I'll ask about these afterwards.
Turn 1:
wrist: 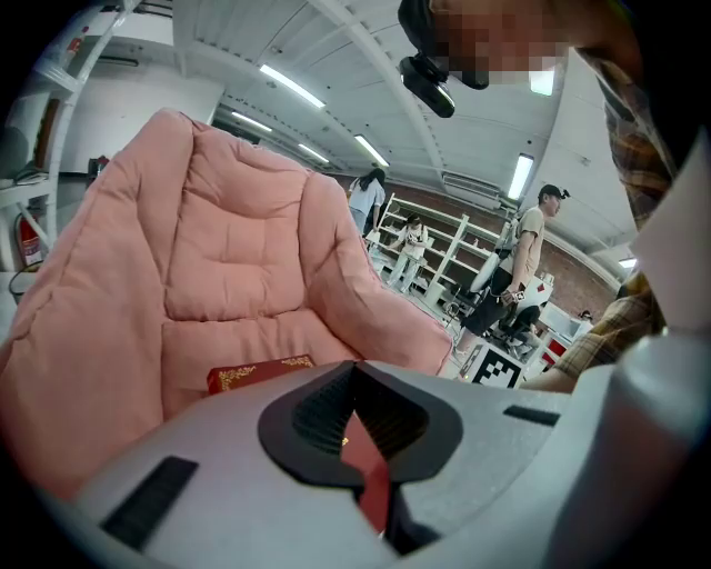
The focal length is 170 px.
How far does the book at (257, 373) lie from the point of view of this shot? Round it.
21 centimeters.
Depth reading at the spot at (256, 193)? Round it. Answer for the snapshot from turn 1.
40 centimeters.
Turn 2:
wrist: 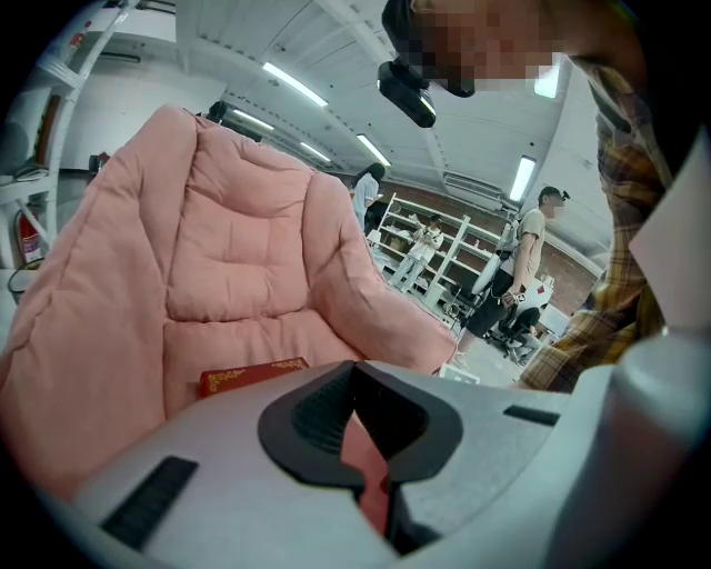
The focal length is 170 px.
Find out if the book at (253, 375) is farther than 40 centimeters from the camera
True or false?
False.
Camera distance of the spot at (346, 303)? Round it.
41 centimeters.
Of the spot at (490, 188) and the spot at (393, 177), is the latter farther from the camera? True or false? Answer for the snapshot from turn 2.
True.
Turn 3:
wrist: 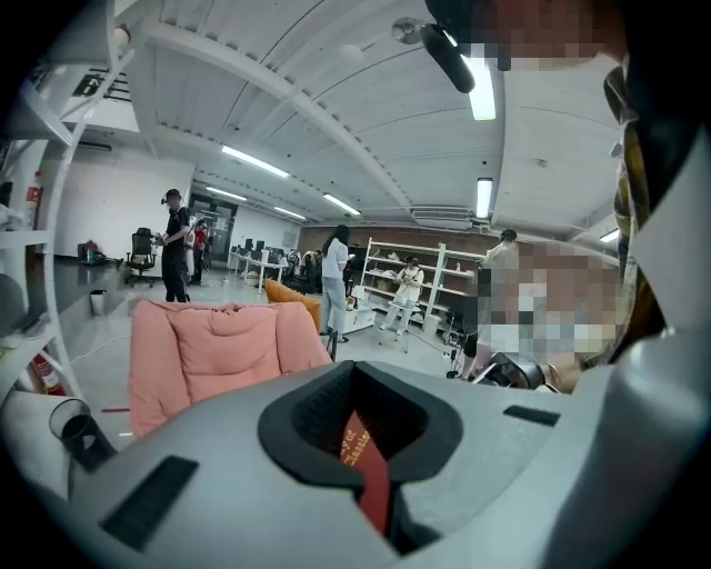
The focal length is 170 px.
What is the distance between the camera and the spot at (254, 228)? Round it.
492 centimeters.
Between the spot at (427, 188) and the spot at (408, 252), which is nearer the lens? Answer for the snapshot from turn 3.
The spot at (427, 188).
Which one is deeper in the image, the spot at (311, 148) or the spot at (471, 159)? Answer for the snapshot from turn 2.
The spot at (311, 148).
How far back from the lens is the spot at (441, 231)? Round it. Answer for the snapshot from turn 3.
407 centimeters.
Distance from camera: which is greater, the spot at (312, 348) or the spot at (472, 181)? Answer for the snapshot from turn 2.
The spot at (472, 181).
